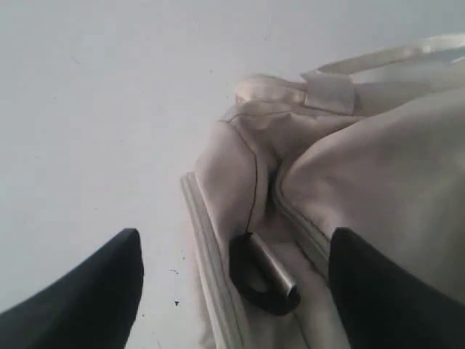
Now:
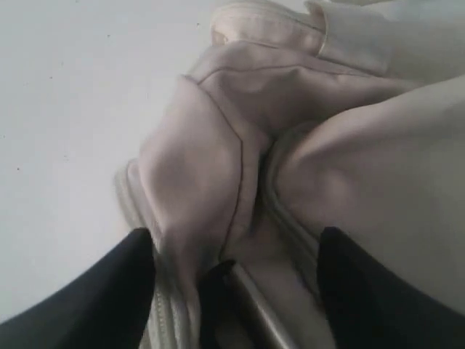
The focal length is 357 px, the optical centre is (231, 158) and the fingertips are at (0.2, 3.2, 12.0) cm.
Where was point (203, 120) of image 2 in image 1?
[231, 143]
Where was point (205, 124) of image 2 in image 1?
[233, 145]
